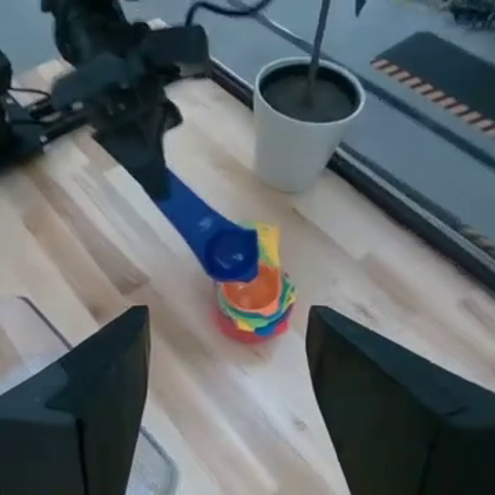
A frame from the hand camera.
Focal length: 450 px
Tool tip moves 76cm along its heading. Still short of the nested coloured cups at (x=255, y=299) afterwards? no
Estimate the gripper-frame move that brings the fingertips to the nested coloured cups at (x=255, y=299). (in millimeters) right: 58, then down: 156, then forward: 323
